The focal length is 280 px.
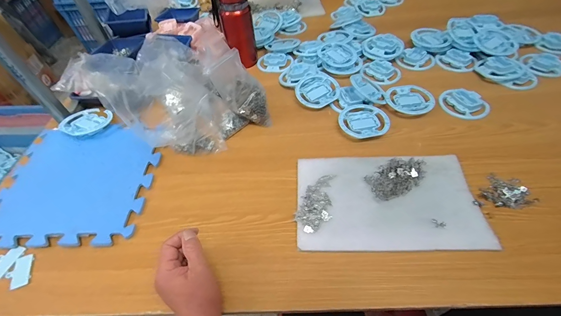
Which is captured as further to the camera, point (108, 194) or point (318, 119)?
point (318, 119)

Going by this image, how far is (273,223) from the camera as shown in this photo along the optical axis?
476 mm

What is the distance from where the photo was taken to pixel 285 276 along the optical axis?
1.391 ft

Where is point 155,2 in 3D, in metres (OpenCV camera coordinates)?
(-0.459, -0.570, 1.013)

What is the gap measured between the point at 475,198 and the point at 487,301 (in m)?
0.164

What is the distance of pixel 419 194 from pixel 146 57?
75.0cm

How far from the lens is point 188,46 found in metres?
0.768

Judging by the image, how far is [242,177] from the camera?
548 millimetres

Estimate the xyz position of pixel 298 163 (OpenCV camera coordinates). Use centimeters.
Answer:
(3.6, 1.2, 55.6)

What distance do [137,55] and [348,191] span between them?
2.226ft

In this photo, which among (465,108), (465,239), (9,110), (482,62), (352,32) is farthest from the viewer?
(9,110)

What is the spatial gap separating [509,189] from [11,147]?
2.206 meters

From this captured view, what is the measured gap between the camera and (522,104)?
62.2 cm

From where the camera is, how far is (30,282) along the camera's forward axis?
44.2 cm

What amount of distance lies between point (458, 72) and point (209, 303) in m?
0.782

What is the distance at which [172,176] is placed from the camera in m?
0.564

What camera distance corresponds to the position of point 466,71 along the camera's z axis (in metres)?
0.713

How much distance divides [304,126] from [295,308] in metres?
0.374

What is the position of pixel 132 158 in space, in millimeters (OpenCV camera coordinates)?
(-313, 1, 583)

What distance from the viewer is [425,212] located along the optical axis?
0.464 metres

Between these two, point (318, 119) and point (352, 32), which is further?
point (352, 32)

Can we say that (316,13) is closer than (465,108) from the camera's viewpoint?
No

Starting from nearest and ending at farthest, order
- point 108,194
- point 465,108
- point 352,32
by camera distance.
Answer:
point 108,194 < point 465,108 < point 352,32
